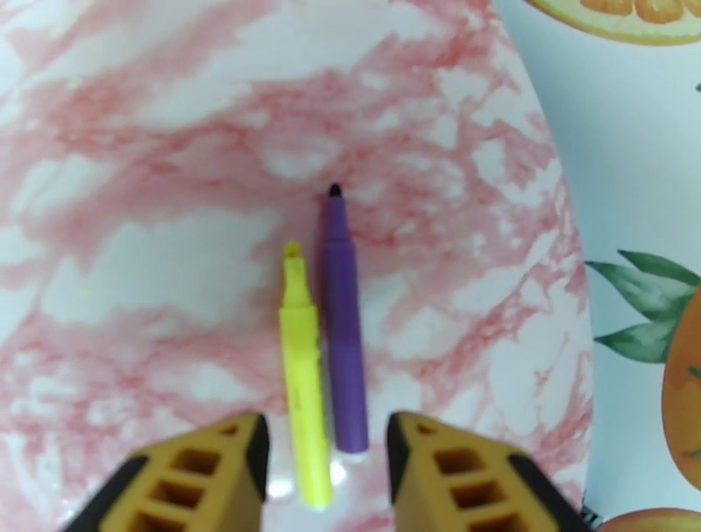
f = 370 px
Operator: I want to know how far the point at (400, 354) is from the camera.
Robot: 0.17 m.
Operator: How far from the point at (219, 108) is the point at (457, 201)?
Robot: approx 0.13 m
Operator: Tell me the distance from the camera to the point at (457, 201).
Robot: Approximately 0.18 m.
Operator: Am I right that the point at (564, 147) is closer to the camera than the point at (369, 15), or not? (Y/N)
Robot: N
